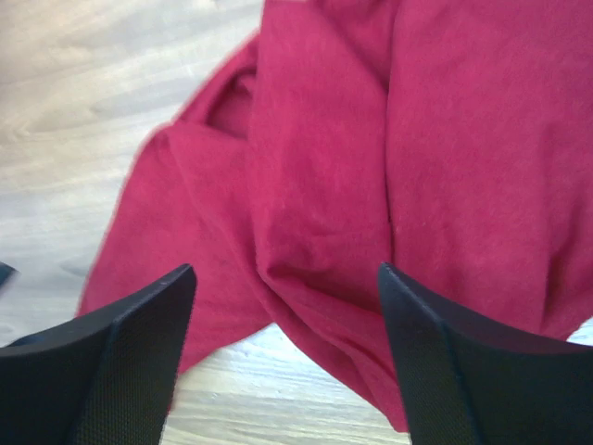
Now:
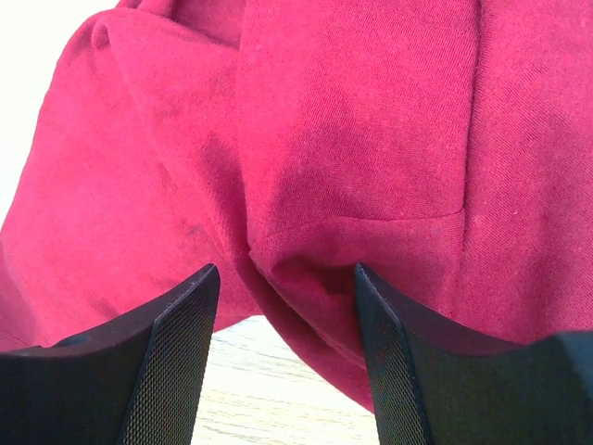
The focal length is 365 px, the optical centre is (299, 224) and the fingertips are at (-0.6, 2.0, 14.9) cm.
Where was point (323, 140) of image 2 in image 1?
[297, 187]
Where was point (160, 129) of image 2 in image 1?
[200, 194]
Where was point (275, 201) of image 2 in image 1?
[269, 230]
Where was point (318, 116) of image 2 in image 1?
[294, 174]
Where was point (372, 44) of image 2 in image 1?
[324, 130]
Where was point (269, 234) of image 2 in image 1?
[268, 253]
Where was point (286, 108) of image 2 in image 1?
[275, 171]
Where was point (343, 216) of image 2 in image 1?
[313, 235]
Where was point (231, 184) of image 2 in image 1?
[244, 226]
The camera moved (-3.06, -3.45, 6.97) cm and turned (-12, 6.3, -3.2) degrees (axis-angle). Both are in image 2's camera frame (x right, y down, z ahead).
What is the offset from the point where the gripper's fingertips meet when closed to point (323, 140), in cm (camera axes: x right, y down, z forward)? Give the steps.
Match in image 1: (297, 187)
Lens distortion: small
With the camera's turn undone = (297, 187) rotated by (12, -6.3, 3.2) degrees = (260, 105)
Disparity in x = 260 − 323 = -63 px
Pixels from centre = 260 − 299 = -39 px
Depth = (focal length × move right − pixels from centre × move ahead) / disparity = (365 × (-3.06) − (-39) × 6.97) / (-63) = (-1116.9 − (-271.83)) / (-63) = -845.07 / (-63) = 13.4 cm
Right of the camera = (x − centre x) × depth / focal length = (323 − 299) × 13.4 / 365 = 0.9 cm
Down from the camera = (y − centre y) × depth / focal length = (140 − 224) × 13.4 / 365 = -3.1 cm
From the fingertips = (right, down, depth) − fingertips = (0.9, -3.1, 13.4) − (-0.6, 2.0, 14.9) = (1.5, -5.1, -1.5) cm
Between the fingers? no
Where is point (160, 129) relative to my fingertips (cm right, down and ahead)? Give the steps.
Match in image 1: (200, 194)
Lens distortion: small
With the camera's turn undone = (200, 194) rotated by (12, -6.3, 3.2) degrees = (154, 104)
Disparity in y = 104 − 129 = -25 px
Pixels from centre = 104 − 224 = -120 px
Depth = (focal length × move down − pixels from centre × move ahead) / disparity = (365 × (-3.45) − (-120) × 6.97) / (-25) = (-1259.25 − (-836.4)) / (-25) = -422.85 / (-25) = 16.9 cm
Right of the camera = (x − centre x) × depth / focal length = (160 − 299) × 16.9 / 365 = -6.4 cm
Down from the camera = (y − centre y) × depth / focal length = (129 − 224) × 16.9 / 365 = -4.4 cm
From the fingertips = (right, down, depth) − fingertips = (-6.4, -4.4, 16.9) − (-0.6, 2.0, 14.9) = (-5.8, -6.4, 2.0) cm
Between the fingers? no
